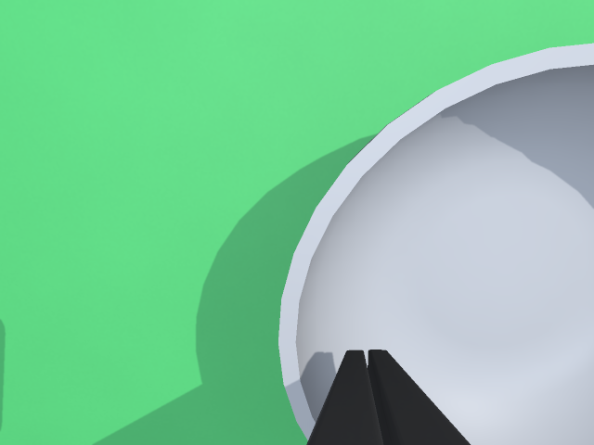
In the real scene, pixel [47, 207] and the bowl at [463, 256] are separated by 0.09 meters, point to point.
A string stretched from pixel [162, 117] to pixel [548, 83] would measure 0.07 meters.
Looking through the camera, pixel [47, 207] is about 0.11 meters away.
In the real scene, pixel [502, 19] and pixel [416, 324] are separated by 0.07 meters, point to point.
